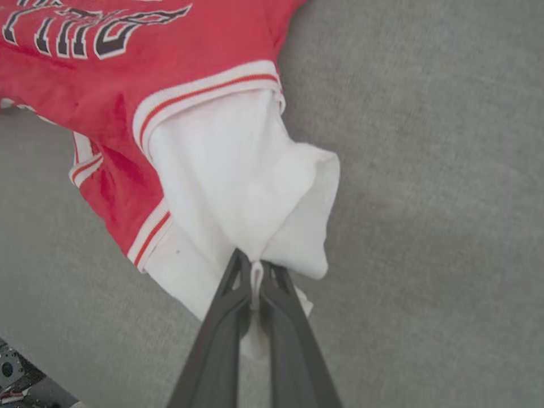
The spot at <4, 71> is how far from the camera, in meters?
Its depth is about 0.18m.

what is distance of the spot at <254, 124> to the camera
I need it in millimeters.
119mm, roughly.

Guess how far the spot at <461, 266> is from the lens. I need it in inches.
Depth: 7in.

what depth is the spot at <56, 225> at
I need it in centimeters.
The spot at <56, 225> sits about 21cm away.

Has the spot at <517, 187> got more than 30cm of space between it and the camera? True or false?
False.

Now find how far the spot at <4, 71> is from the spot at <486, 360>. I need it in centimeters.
~36cm

